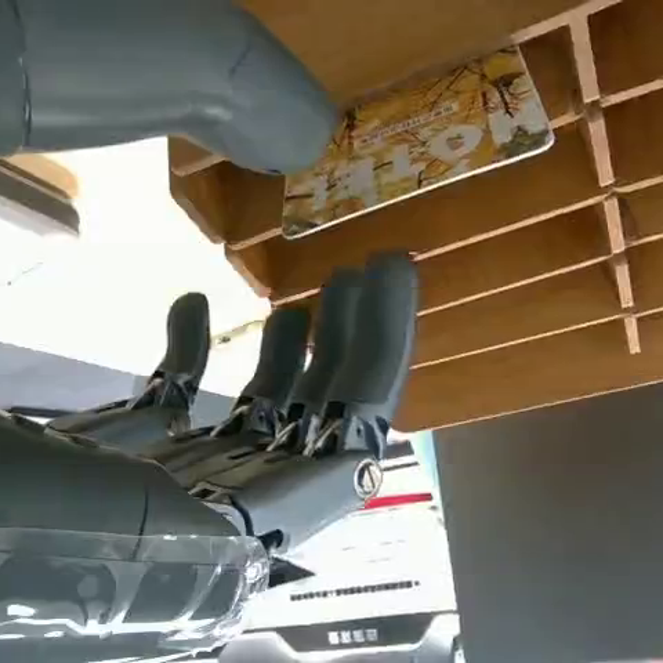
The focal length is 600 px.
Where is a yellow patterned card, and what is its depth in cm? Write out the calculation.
Position in the image: (455, 125)
Opposite edges: (286, 183), (538, 95)
Size in the image = √((538 − 286)² + (183 − 95)²) = 267 px
Actual size ≈ 5.4 cm
Depth = focal length × actual size / size in the image = 600 × 5.4 / 267 = 12.1 cm
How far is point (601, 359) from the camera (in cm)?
21.3
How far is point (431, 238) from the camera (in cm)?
17.3
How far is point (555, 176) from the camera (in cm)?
16.2
